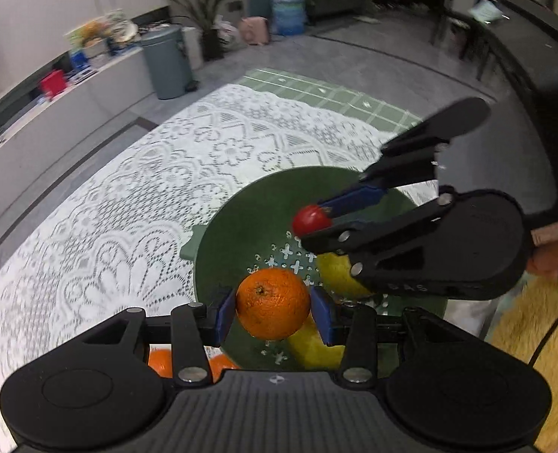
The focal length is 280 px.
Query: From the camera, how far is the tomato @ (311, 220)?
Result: 19.6 centimetres.
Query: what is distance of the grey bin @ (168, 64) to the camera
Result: It's about 123.3 centimetres away.
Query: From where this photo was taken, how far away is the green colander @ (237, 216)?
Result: 24.8 centimetres, roughly.
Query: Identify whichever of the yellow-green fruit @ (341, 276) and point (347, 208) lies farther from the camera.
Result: I'd go with the yellow-green fruit @ (341, 276).
